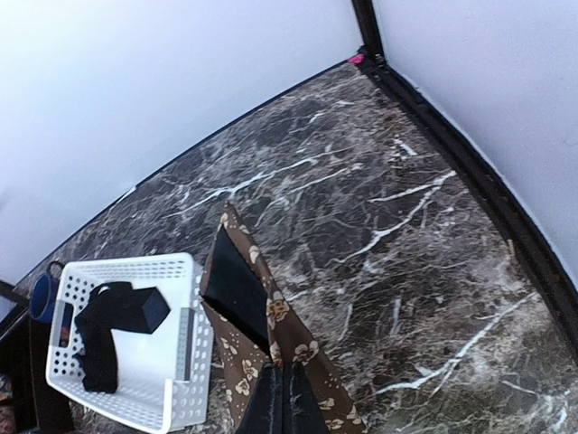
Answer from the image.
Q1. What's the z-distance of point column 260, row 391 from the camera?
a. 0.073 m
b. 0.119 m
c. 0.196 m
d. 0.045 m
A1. a.

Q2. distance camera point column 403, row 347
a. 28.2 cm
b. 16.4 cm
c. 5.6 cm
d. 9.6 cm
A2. a.

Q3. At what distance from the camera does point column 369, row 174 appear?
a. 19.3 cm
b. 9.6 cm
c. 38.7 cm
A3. c.

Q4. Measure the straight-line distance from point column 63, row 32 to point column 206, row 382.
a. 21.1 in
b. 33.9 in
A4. a.

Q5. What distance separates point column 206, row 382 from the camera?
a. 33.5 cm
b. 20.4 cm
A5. a.

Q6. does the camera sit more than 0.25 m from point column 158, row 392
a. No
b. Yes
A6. b.

